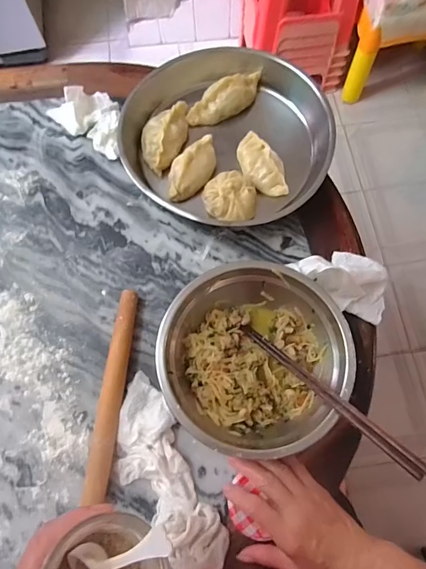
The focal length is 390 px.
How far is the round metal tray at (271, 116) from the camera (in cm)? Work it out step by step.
Edges: (117, 137), (336, 137)
Actual size: about 32.2 cm
Size in pixels = 336 - 117 = 219 px
Distance = focal length * actual size / size in pixels = 390 * 32.2 / 219 = 57.3 cm
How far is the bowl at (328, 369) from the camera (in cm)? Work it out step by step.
Edges: (155, 361), (356, 361)
Actual size: about 23.2 cm
Size in pixels = 356 - 155 = 201 px
Distance = focal length * actual size / size in pixels = 390 * 23.2 / 201 = 45.0 cm
